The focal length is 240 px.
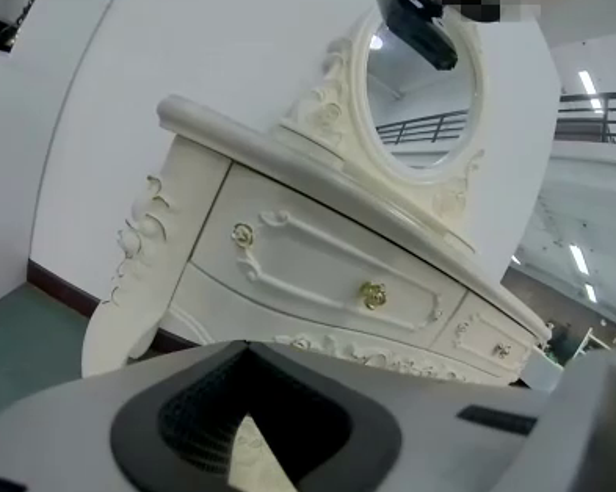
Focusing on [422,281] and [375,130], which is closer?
[422,281]

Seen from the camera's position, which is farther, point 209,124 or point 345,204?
point 345,204

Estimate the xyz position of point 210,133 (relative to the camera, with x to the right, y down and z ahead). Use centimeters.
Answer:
(-8.0, -9.6, 17.7)

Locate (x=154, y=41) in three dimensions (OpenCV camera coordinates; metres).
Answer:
(-0.390, -0.572, 0.429)

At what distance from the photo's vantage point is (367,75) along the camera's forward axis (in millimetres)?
620

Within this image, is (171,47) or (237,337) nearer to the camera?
(237,337)

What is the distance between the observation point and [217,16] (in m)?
0.455

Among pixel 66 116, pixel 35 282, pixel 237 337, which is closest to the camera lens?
pixel 237 337

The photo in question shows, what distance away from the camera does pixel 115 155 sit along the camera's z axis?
0.502 meters

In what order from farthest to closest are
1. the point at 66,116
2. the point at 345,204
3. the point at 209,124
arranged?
the point at 66,116, the point at 345,204, the point at 209,124

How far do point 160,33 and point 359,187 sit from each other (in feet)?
2.351

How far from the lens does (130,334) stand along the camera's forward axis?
0.229 meters

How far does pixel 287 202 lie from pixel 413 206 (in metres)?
0.496

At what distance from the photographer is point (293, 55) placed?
54.6 cm

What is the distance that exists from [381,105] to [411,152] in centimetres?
17.7

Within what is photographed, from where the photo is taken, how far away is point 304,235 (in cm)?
23.0

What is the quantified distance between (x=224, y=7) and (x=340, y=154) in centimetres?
54.0

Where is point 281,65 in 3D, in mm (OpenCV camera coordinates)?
(-50, -491, 546)

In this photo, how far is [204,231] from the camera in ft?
0.757

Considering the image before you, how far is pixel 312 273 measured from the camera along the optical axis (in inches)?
9.78

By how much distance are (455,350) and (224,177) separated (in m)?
0.481

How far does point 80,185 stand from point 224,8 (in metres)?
0.683

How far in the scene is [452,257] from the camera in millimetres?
305
